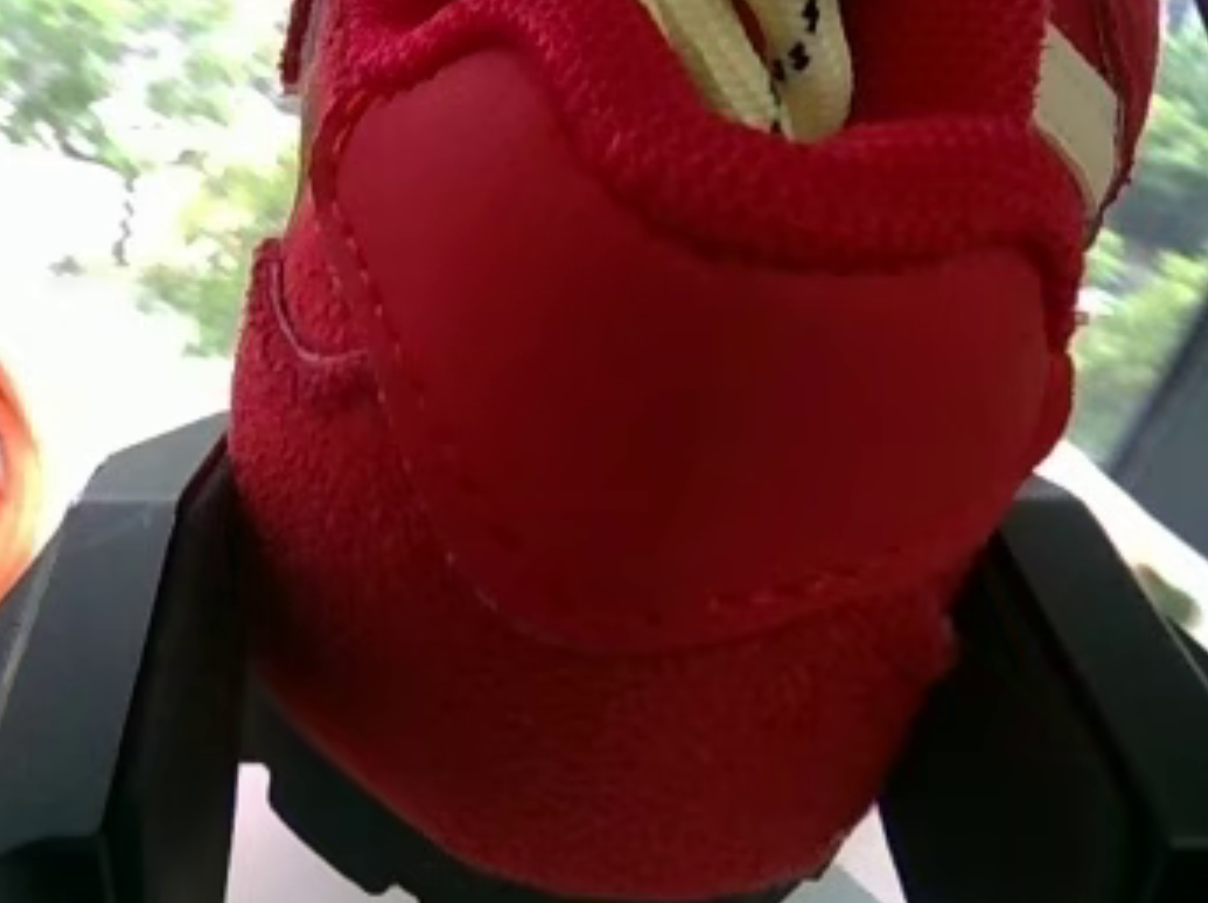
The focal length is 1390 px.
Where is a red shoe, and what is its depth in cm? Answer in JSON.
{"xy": [660, 316], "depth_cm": 6.3}
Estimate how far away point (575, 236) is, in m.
0.06
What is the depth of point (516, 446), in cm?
6.8
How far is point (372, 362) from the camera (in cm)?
7.3
